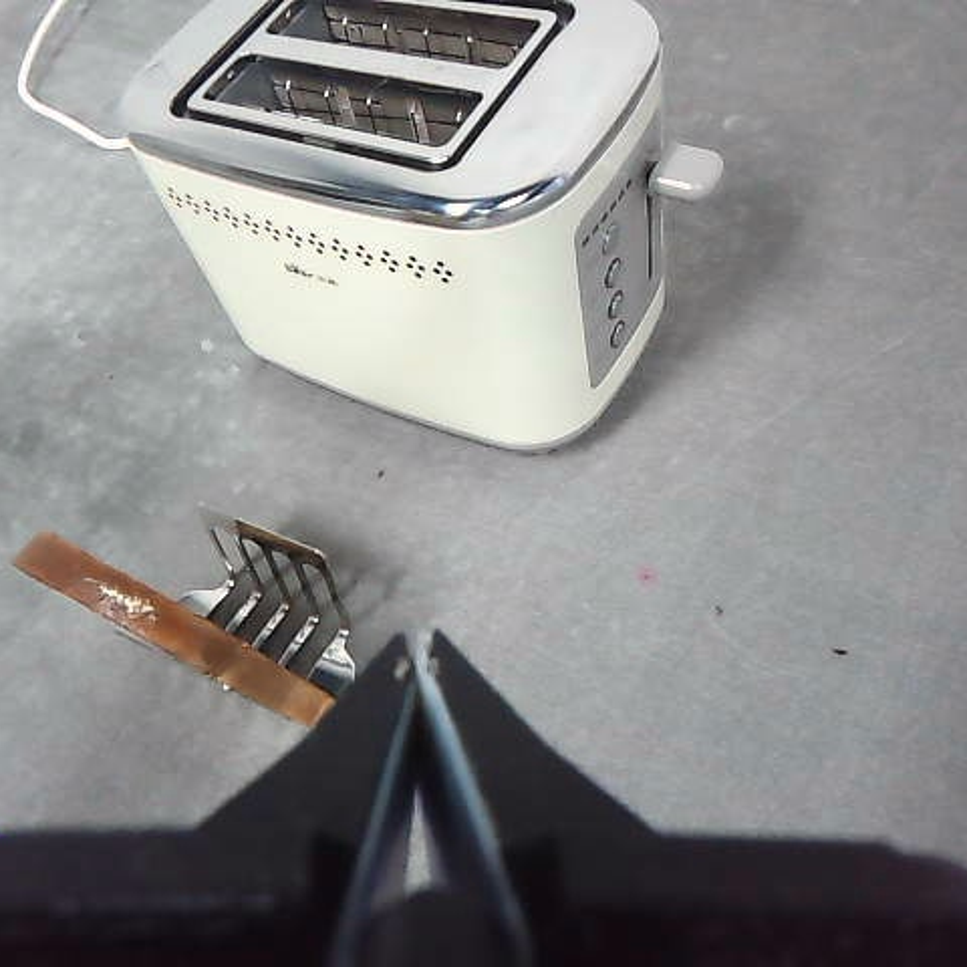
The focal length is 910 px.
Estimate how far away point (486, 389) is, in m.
0.440
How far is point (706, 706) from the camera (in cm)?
40.3
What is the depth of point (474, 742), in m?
0.095
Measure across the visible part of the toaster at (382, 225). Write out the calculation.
Physical size ≈ 24.1 cm
Edge pixels: (176, 225), (661, 225)
Size in pixels = 661 − 176 = 485 px
